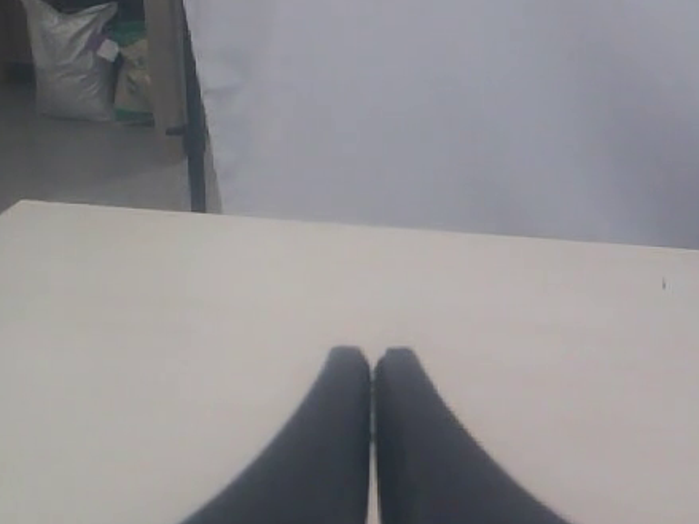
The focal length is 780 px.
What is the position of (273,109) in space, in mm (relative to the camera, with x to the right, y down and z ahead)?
(-85, -170, 866)

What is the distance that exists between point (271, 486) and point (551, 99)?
2.622 feet

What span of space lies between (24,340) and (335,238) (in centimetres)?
25.6

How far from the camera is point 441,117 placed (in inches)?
33.11

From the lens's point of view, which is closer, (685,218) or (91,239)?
(91,239)

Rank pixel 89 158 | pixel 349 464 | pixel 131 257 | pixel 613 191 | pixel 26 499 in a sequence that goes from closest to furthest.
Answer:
1. pixel 349 464
2. pixel 26 499
3. pixel 131 257
4. pixel 613 191
5. pixel 89 158

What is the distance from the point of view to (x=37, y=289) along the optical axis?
0.58 meters

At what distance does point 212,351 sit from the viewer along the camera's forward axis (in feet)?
1.69

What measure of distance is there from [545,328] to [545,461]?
13.6cm

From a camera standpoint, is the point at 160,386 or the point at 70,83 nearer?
the point at 160,386

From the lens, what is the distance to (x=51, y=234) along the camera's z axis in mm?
662

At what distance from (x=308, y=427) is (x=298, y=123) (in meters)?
0.80

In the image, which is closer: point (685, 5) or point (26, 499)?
point (26, 499)

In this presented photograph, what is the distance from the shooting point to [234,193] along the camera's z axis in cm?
91.8

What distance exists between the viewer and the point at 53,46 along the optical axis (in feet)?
9.62

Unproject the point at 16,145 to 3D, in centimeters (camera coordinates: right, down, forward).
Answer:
(-118.9, -41.9, 285.3)

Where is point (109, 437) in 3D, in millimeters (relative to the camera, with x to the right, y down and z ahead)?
(-129, 93, 437)

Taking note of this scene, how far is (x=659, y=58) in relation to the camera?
791mm

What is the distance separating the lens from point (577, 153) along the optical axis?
0.84 meters

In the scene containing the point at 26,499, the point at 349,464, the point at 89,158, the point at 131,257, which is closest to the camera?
the point at 349,464

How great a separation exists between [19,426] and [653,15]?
26.69 inches

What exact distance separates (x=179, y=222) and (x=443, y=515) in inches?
25.22

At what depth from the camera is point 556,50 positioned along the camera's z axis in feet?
2.62
